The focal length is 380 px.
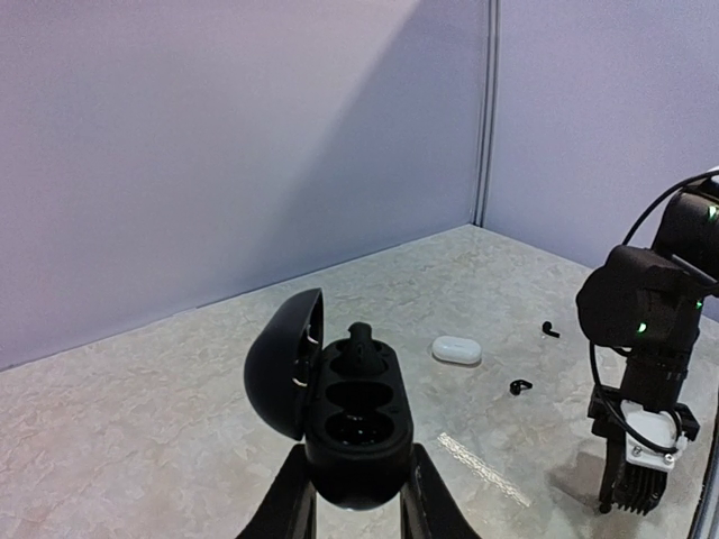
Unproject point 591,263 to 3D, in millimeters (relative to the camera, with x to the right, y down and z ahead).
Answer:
(576, -1, 815)

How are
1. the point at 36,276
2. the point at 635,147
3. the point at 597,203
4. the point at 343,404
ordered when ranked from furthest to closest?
the point at 597,203 > the point at 635,147 > the point at 36,276 > the point at 343,404

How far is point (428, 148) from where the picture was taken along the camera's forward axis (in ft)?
2.77

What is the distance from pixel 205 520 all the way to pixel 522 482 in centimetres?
30.0

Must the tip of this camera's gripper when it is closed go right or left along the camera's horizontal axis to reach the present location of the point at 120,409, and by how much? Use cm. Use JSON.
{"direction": "left", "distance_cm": 28.2}

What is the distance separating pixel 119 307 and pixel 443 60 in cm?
82.8

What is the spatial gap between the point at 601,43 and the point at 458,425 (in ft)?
2.79

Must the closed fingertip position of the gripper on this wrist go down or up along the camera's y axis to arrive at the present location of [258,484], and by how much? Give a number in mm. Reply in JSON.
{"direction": "down", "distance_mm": 155}

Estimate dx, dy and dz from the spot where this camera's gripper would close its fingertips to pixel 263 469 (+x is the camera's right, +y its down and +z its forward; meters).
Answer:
(-0.090, 0.148, 0.234)

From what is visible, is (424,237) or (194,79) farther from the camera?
(424,237)

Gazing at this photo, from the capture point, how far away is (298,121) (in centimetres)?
62.0

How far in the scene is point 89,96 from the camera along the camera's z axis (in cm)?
39.8

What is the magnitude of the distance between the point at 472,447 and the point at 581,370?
0.22 m

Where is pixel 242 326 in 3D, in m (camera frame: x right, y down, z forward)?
(-0.171, 0.094, 0.552)

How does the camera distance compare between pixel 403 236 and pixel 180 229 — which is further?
pixel 403 236

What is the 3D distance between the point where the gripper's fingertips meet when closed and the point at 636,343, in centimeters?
22.1

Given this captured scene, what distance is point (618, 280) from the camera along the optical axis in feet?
0.71

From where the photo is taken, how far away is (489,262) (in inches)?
30.70

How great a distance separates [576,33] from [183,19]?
827 mm

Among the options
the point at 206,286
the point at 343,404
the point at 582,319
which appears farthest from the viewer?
the point at 206,286

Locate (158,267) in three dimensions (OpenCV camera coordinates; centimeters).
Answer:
(-31.1, 0.7, 54.9)

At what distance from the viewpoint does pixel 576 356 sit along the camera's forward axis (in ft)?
1.59

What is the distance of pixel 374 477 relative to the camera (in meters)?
0.07

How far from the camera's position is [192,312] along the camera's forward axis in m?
0.58

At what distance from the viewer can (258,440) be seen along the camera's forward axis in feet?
1.18

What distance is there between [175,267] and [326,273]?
27.8cm

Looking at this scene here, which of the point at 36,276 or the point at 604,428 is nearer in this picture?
the point at 604,428
